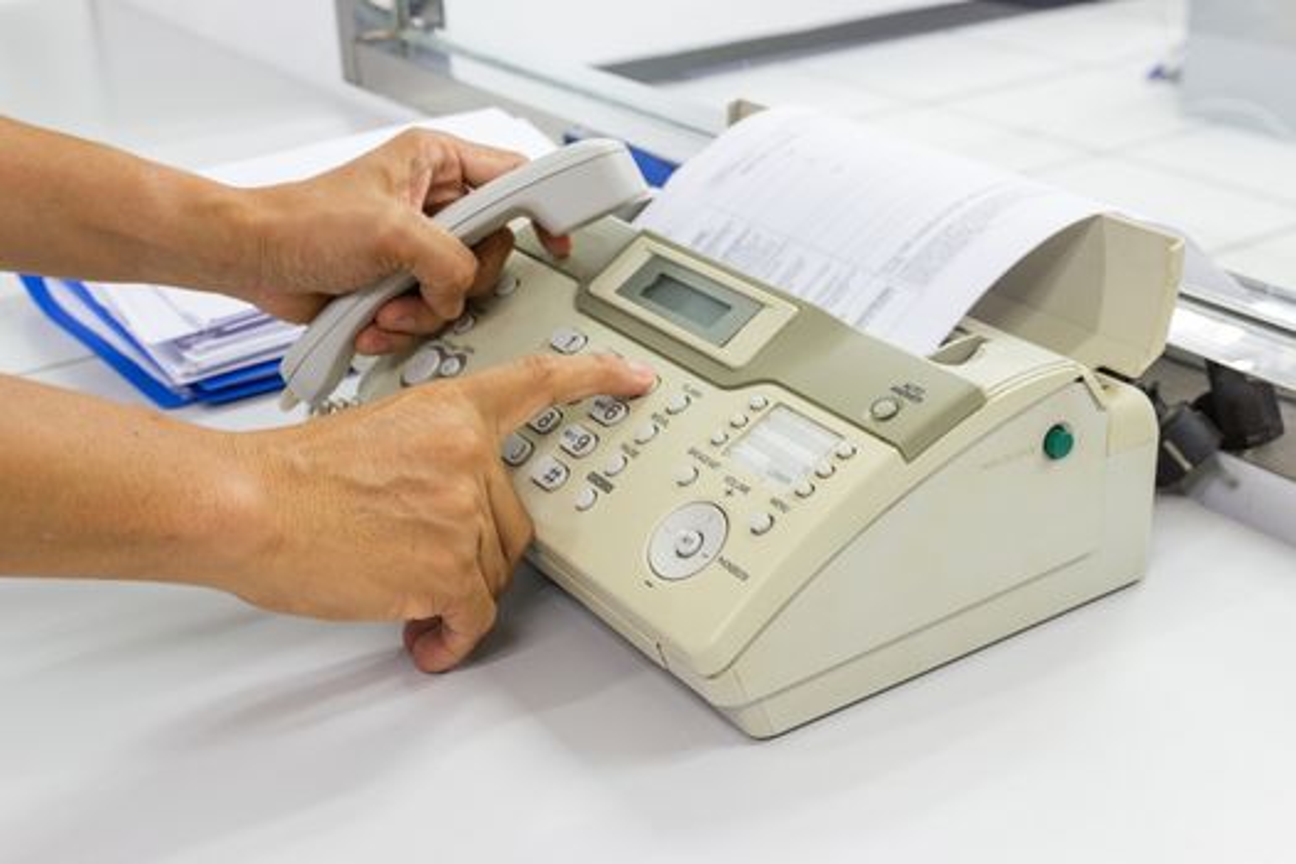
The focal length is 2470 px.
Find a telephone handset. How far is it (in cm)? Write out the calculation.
Pixel: (472, 218)
Edge pixels: (280, 371), (625, 149)
Size in the image = √((625 − 280)² + (371 − 149)²) = 410 px
True size ≈ 18.6 cm
Distance = focal length × true size ÷ size in the image = 2470 × 18.6 ÷ 410 = 112.1 cm
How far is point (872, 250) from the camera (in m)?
1.069
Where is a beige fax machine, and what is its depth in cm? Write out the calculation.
Pixel: (825, 462)
Edge pixels: (366, 396), (1151, 462)
Size in the image = √((1151 − 366)² + (462 − 396)²) = 788 px
True size ≈ 31.7 cm
Distance = focal length × true size ÷ size in the image = 2470 × 31.7 ÷ 788 = 99.4 cm
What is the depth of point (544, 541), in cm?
102.1
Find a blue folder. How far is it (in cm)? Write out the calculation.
Pixel: (137, 359)
Edge pixels: (23, 285), (282, 388)
Size in the image = √((282 − 23)² + (388 − 285)²) = 279 px
True size ≈ 14.8 cm
Distance = focal length × true size ÷ size in the image = 2470 × 14.8 ÷ 279 = 131.0 cm
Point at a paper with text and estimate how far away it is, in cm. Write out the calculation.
Pixel: (860, 218)
Edge pixels: (662, 193), (1097, 213)
Size in the image = √((1097 − 662)² + (213 − 193)²) = 435 px
True size ≈ 19.1 cm
Distance = focal length × true size ÷ size in the image = 2470 × 19.1 ÷ 435 = 108.5 cm
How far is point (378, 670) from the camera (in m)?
1.038
